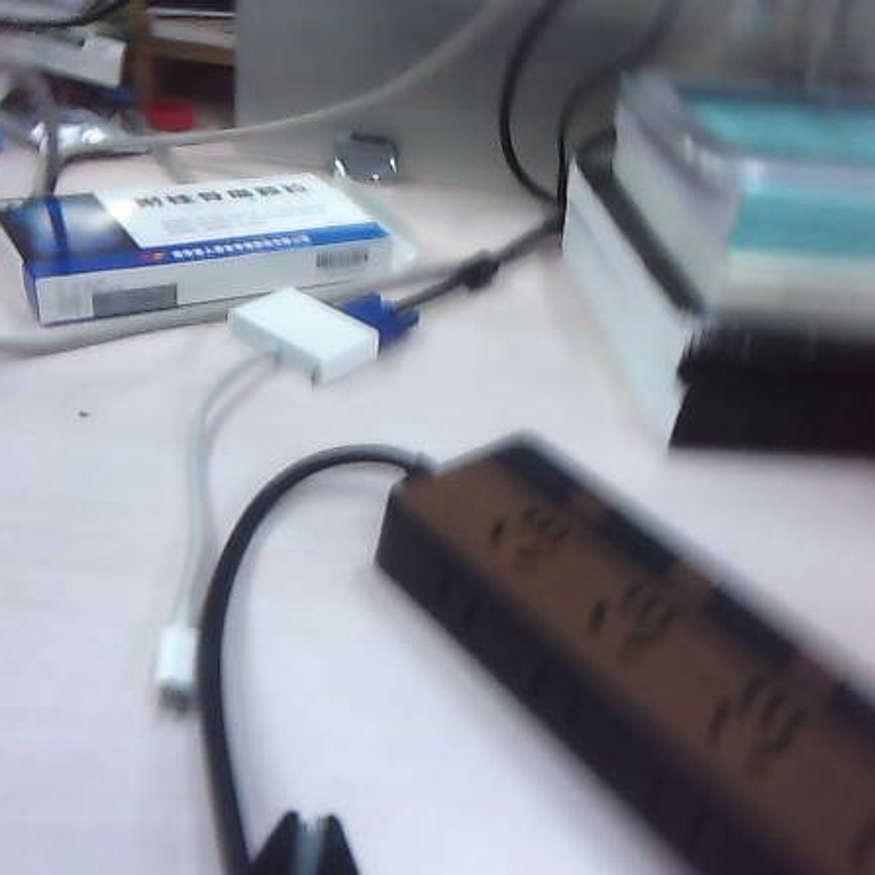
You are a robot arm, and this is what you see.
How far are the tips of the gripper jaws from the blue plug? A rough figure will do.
36 centimetres.
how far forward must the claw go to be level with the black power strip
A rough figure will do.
12 centimetres.
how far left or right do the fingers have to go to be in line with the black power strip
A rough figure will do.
9 centimetres right.
